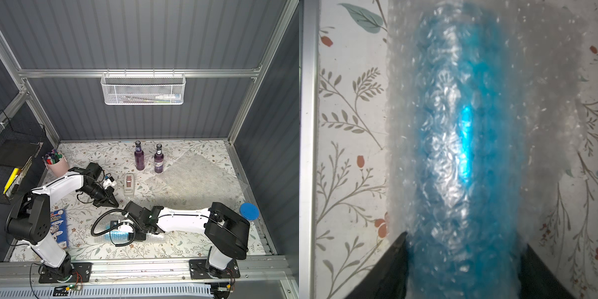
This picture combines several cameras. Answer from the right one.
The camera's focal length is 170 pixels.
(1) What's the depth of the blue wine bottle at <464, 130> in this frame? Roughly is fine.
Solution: 3 in from the camera.
